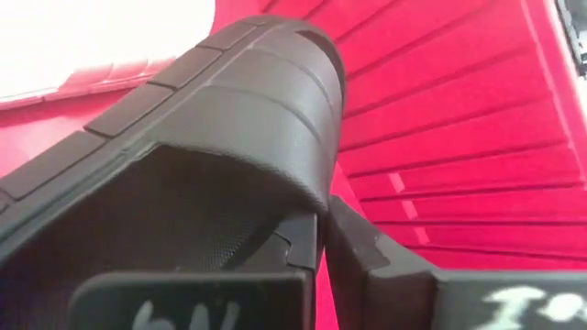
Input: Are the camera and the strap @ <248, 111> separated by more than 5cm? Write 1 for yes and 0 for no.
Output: 1
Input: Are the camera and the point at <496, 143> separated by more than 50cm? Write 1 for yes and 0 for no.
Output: 0
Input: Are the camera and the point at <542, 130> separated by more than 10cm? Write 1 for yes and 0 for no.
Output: 1
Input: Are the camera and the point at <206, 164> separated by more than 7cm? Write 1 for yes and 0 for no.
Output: 1
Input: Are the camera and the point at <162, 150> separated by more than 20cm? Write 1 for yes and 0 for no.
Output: 0
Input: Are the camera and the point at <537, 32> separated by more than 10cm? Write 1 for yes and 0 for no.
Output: 1
